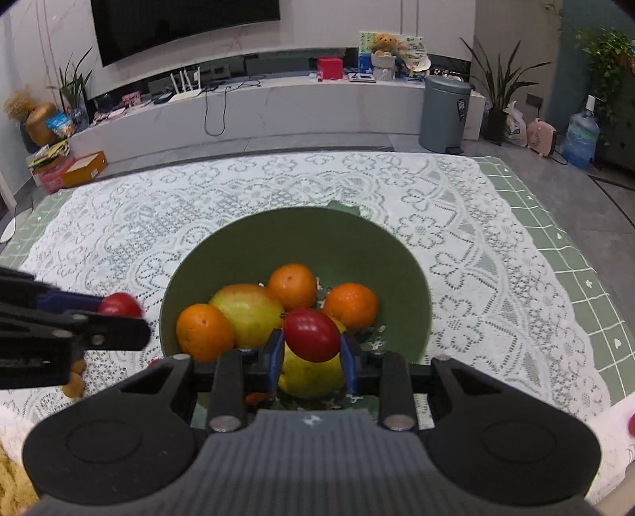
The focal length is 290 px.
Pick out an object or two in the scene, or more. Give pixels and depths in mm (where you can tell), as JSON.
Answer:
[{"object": "yellow-green fruit", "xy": [248, 313], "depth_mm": 226}, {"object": "brown fruit", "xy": [75, 383]}]

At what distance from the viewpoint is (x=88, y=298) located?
0.470 feet

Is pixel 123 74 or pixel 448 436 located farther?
pixel 123 74

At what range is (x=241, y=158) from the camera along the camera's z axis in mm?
538

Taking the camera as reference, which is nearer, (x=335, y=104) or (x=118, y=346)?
(x=118, y=346)

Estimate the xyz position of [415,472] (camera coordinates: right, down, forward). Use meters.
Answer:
(0.018, 0.036, 0.040)

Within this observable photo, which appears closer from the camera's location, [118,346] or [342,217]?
[118,346]

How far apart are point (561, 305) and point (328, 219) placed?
307 millimetres

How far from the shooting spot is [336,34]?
53.96 inches

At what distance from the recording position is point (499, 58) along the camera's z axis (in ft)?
4.180

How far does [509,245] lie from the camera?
34.5 centimetres

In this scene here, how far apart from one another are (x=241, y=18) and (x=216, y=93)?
1.616 ft

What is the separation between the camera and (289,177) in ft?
1.561

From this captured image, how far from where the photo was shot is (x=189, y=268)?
0.775ft

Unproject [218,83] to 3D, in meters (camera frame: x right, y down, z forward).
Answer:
(-0.603, -1.168, 1.560)

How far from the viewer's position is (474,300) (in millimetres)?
288

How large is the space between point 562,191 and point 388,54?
128.8 cm

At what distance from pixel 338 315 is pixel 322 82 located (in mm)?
1577
